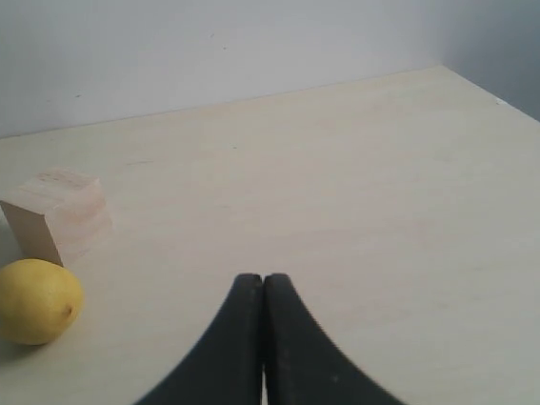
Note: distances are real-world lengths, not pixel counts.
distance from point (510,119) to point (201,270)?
15.7 in.
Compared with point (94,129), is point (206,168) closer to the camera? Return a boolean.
True
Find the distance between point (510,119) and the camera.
21.6 in.
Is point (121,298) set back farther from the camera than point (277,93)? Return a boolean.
False
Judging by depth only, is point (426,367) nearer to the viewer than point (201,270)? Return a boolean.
True
